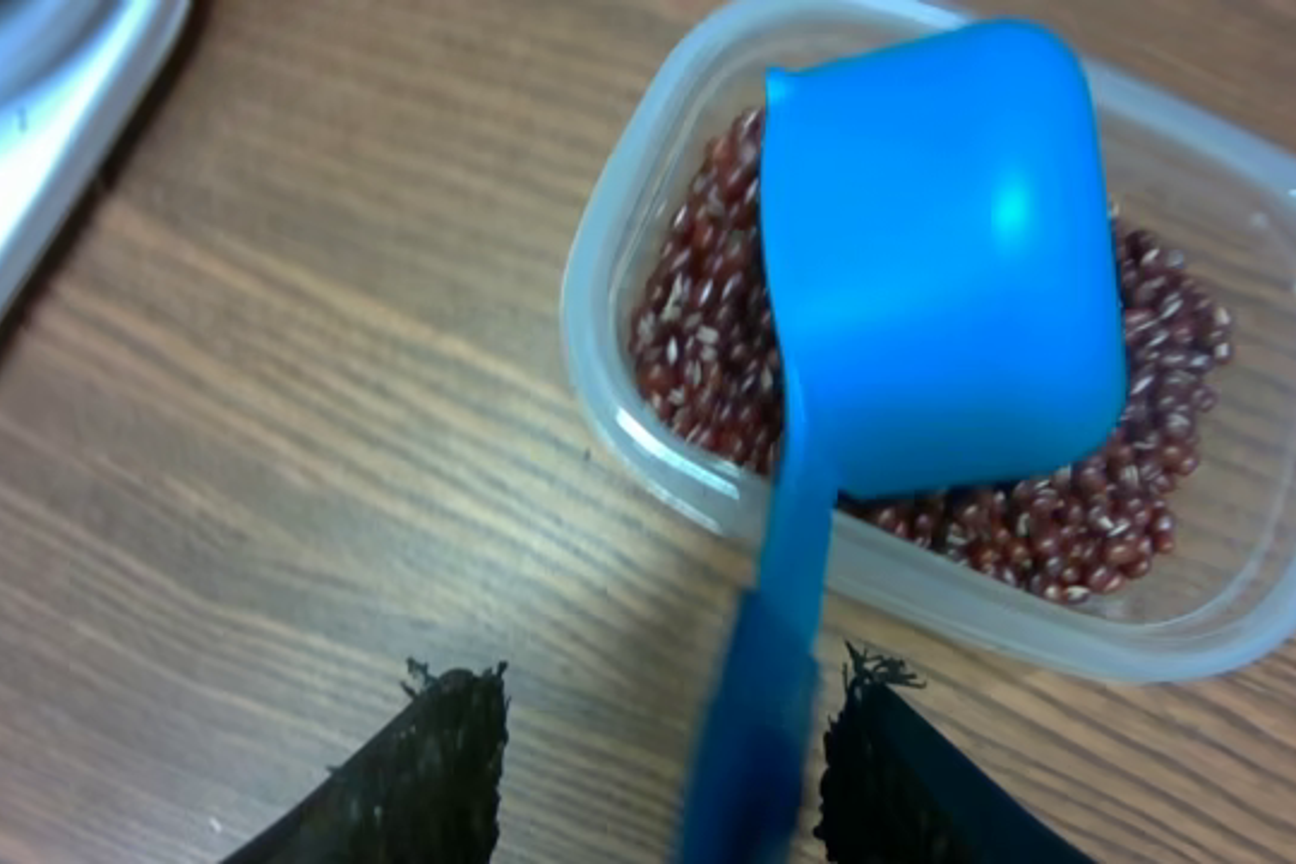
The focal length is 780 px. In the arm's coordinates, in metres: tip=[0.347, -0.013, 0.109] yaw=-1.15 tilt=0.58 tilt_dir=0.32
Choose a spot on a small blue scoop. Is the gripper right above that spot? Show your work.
Small blue scoop: at (932, 178)
Spot straight below the gripper: (650, 621)
Error right in the image ≈ 0.041 m
Error up in the image ≈ 0.077 m
Image right, in the arm's axes = (cos(yaw), sin(yaw)) = (cos(-1.15), sin(-1.15)) = (0.408, -0.913)
Image up, in the arm's axes = (-sin(yaw), cos(yaw)) = (0.913, 0.408)
Move = error right * image right + error up * image up = 0.041 * (0.408, -0.913) + 0.077 * (0.913, 0.408) = (0.087, -0.006) m
Goal = tip + move = (0.347, -0.013) + (0.087, -0.006) = (0.434, -0.019) m
Length of the move = sqrt(0.087^2 + (-0.006)^2) = 0.087 m
Lined up (within 0.02 m)? 0.087 >= 0.02, so no
